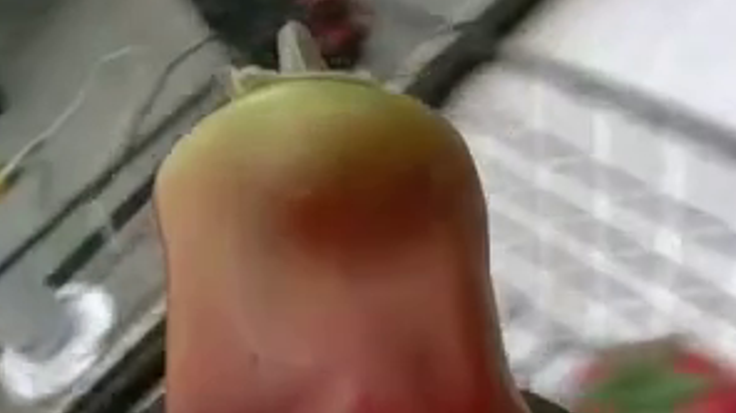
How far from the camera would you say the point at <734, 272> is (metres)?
That's 0.354 metres.
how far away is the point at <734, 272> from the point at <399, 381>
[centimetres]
Best guess: 31.4 centimetres.
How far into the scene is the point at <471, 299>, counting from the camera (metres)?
I'd say 0.085 metres.
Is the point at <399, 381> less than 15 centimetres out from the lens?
yep
